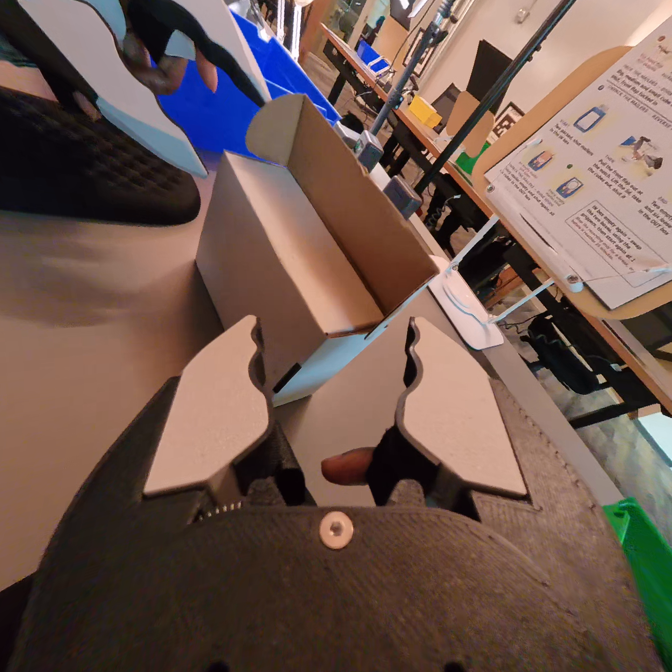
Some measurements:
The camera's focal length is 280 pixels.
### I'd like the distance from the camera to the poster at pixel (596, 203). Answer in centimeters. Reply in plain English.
Relative to the camera, the poster at pixel (596, 203) sits at a depth of 38.8 centimeters.

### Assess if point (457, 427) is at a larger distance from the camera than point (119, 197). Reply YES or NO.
NO

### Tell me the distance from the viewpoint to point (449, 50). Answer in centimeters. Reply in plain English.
The z-distance from the camera to point (449, 50) is 439.2 centimeters.

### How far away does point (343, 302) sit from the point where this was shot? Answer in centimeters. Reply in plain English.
The camera is separated from point (343, 302) by 16.6 centimeters.

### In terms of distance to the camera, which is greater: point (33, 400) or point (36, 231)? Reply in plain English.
For point (33, 400) versus point (36, 231), the deeper object is point (36, 231).

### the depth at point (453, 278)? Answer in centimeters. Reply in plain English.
The distance from the camera to point (453, 278) is 59.5 centimeters.

